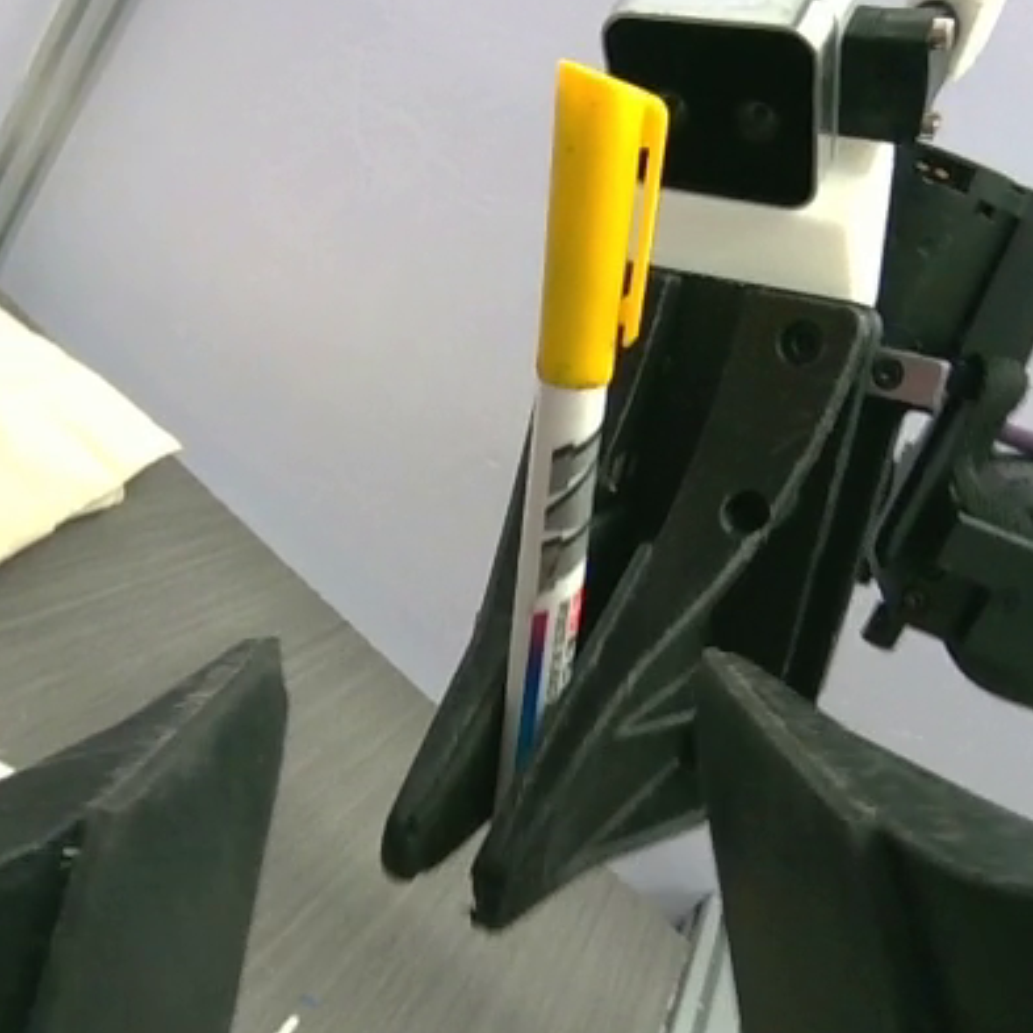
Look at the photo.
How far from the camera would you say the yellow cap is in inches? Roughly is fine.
5 in

